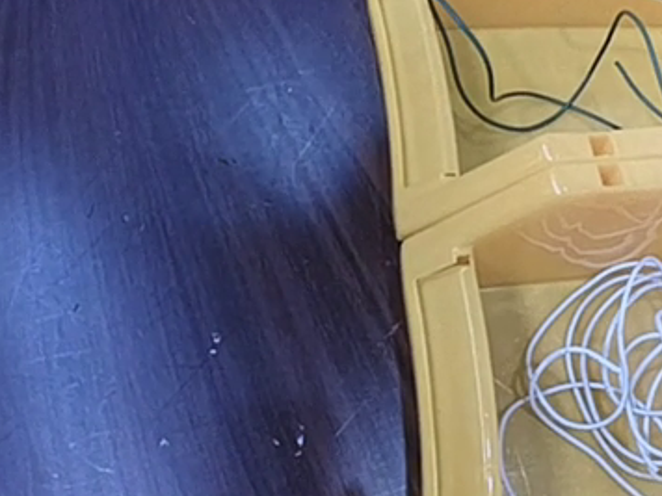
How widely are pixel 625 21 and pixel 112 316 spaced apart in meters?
0.264

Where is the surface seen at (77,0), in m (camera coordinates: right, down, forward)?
(-0.135, -0.131, 0.299)

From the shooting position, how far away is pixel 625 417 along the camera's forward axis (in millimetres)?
205

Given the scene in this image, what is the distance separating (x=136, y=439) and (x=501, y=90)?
8.05 inches

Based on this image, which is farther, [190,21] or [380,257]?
[190,21]

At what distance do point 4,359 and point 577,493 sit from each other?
0.739 feet

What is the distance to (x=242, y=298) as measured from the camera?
23.6 centimetres

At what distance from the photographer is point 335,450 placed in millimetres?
215

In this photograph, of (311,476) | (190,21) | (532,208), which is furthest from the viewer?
(190,21)

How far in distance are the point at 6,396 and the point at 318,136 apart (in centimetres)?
16.8

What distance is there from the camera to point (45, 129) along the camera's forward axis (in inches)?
10.64

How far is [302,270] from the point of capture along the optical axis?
0.785 feet

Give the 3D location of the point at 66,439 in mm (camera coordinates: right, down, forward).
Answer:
(-100, 74, 219)

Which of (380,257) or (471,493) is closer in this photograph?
(471,493)

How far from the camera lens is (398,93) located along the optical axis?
224mm

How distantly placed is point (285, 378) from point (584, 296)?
0.378ft

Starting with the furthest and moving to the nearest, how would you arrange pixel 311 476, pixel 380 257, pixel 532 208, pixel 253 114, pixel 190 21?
pixel 190 21, pixel 253 114, pixel 380 257, pixel 311 476, pixel 532 208

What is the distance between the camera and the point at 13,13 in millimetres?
300

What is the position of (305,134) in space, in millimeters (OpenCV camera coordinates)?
(-10, -47, 261)

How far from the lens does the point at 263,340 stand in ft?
0.755

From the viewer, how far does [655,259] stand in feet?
0.672

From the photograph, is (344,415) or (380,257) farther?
(380,257)
